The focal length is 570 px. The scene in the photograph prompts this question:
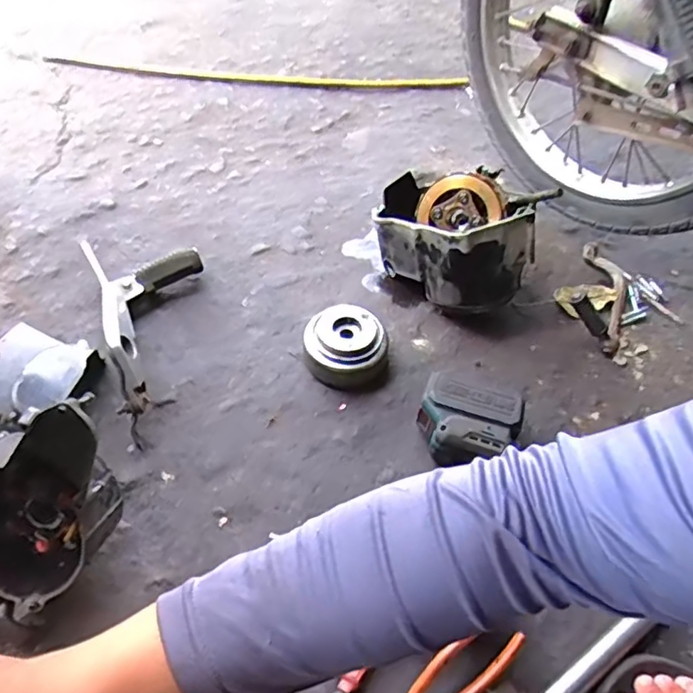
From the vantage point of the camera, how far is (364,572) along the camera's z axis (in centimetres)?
26.3

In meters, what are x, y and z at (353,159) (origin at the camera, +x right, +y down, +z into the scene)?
(0.014, -0.344, 1.051)

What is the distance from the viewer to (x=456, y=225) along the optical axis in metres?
0.743

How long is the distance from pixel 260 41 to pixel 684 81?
100.5 centimetres

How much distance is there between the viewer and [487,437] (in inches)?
24.27

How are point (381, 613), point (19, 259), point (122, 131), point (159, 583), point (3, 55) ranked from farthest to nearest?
point (3, 55), point (122, 131), point (19, 259), point (159, 583), point (381, 613)

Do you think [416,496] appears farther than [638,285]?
No

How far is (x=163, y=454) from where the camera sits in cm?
66.6

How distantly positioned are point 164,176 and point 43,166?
0.206 meters

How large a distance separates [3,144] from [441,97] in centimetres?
84.0

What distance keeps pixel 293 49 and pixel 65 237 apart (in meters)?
0.691

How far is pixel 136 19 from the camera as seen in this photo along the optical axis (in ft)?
4.324

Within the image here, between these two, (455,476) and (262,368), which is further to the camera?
(262,368)

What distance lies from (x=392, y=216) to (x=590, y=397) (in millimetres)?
354

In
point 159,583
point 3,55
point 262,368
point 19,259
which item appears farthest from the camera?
point 3,55

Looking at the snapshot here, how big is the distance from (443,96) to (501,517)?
1110mm

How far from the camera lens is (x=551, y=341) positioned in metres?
0.785

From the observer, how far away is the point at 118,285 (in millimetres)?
770

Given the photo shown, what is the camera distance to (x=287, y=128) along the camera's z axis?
42.60 inches

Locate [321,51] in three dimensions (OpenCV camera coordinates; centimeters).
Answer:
(-5.6, -66.0, 127.7)

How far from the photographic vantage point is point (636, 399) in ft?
2.458

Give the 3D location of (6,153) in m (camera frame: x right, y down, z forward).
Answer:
(-0.596, -0.338, 0.999)

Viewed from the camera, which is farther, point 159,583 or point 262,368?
point 262,368
